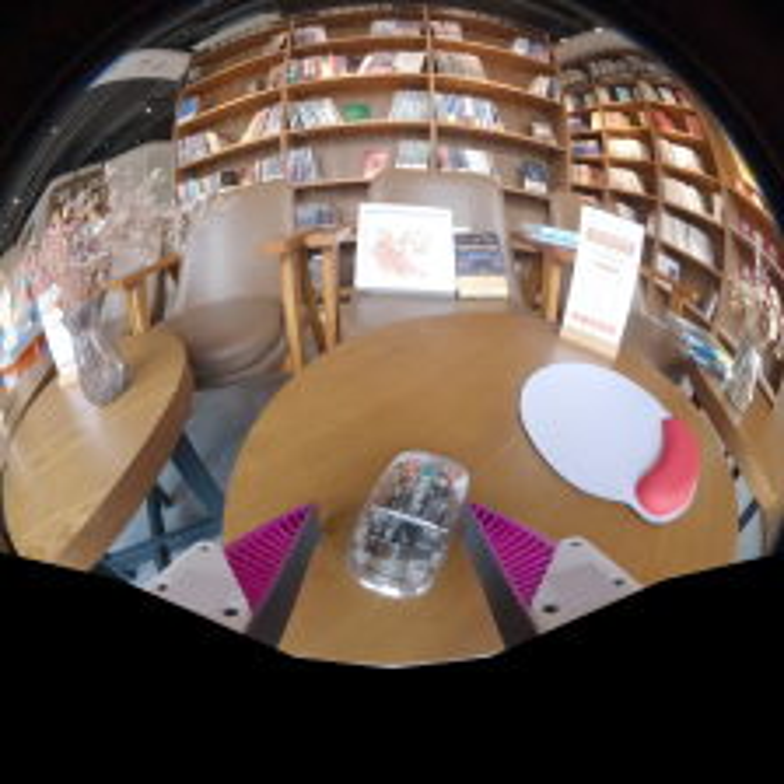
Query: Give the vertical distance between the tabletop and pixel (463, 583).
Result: Its height is 0.000 metres.
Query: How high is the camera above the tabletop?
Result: It's 0.195 metres up.
